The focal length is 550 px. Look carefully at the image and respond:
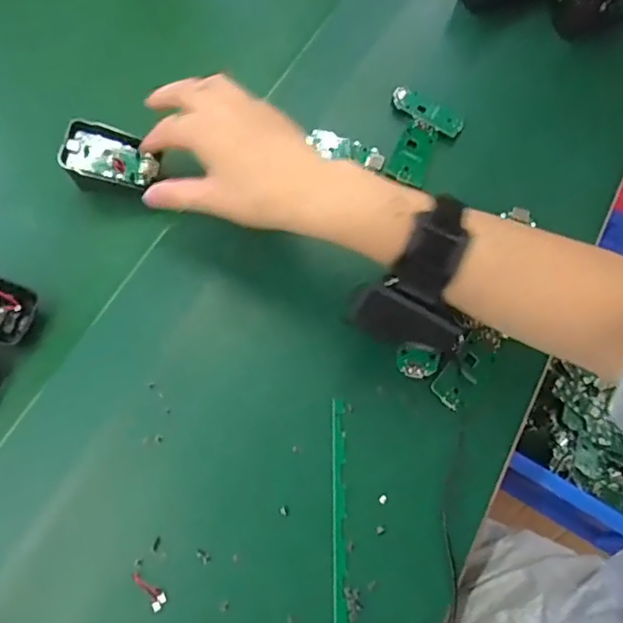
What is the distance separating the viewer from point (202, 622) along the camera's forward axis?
325 millimetres

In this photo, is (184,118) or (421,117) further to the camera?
(421,117)

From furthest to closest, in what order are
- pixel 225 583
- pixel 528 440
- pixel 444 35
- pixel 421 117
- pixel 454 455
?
pixel 528 440
pixel 444 35
pixel 421 117
pixel 454 455
pixel 225 583

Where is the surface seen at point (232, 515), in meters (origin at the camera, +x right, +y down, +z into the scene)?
(-0.050, 0.130, 0.348)

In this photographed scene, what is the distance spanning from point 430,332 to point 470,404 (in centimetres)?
7.4

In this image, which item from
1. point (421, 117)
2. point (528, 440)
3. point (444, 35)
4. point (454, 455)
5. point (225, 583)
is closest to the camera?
point (225, 583)

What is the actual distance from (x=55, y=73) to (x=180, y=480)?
1.839 ft

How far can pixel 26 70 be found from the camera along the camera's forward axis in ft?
2.17

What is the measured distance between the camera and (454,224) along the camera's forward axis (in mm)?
326

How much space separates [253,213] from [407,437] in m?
0.18

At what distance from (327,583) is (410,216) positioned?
0.758 ft

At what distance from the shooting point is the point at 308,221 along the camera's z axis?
342mm

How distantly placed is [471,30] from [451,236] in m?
0.31

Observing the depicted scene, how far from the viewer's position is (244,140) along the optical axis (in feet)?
1.11

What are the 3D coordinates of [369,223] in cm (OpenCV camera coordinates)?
(3.5, -5.3, 33.1)

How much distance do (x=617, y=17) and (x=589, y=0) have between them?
0.03 metres

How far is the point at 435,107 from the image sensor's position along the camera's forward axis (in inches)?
18.58

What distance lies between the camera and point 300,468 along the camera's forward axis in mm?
363

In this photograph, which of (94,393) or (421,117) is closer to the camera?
(94,393)

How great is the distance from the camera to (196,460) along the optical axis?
1.175 feet

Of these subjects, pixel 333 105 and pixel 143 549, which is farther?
pixel 333 105

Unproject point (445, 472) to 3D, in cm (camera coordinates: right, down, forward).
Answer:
(8.9, 10.7, 36.5)

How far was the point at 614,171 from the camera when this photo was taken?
0.52 m
